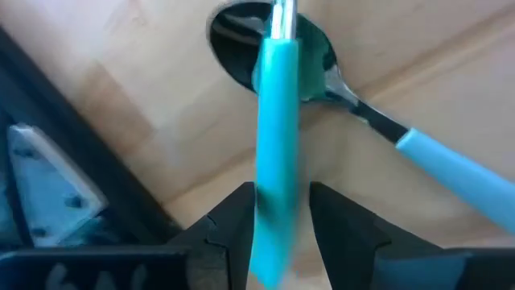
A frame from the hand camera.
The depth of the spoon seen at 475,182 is 8.3 centimetres.
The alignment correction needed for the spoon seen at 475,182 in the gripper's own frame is 6.0 centimetres right and 1.6 centimetres up.
